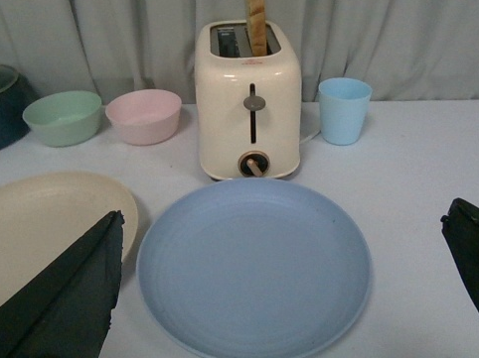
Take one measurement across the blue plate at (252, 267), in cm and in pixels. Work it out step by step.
Physical size ~ 22.1 cm
Edges: (137, 268), (371, 268)
Size in pixels = 371 - 137 = 234 px
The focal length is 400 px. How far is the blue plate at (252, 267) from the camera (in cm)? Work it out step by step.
Depth = focal length * physical size / size in pixels = 400 * 22.1 / 234 = 37.8 cm
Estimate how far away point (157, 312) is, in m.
0.339
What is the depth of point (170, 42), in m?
0.628
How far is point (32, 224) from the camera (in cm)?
45.4
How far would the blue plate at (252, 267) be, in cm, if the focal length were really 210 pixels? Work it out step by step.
Depth = focal length * physical size / size in pixels = 210 * 22.1 / 234 = 19.8 cm
